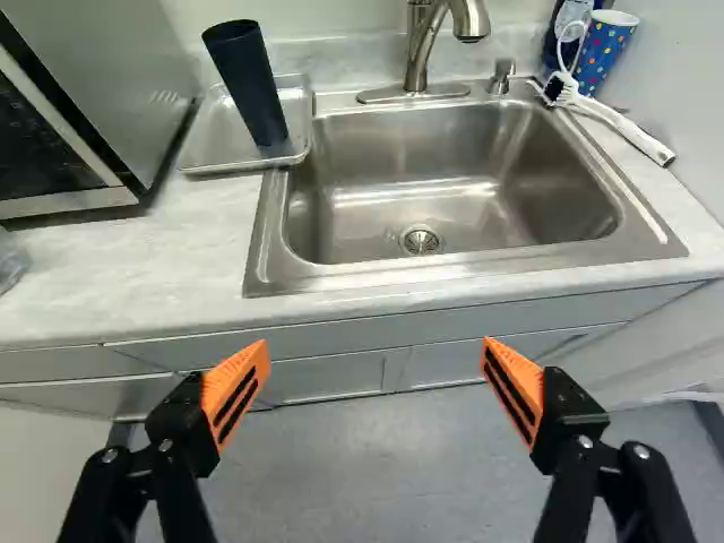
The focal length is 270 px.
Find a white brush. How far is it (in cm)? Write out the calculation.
Position in the image: (561, 93)
Opposite edges: (546, 82), (675, 152)
Size in the image = sqrt((675 - 546)**2 + (152 - 82)**2) = 147 px
Real size ~ 27.4 cm
Depth = focal length * real size / size in the image = 270 * 27.4 / 147 = 50.3 cm
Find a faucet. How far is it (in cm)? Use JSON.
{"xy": [425, 14], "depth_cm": 48.8}
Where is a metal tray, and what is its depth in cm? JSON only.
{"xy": [220, 146], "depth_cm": 53.6}
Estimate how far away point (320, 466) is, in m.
0.963
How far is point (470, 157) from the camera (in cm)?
70.3
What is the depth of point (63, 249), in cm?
41.5
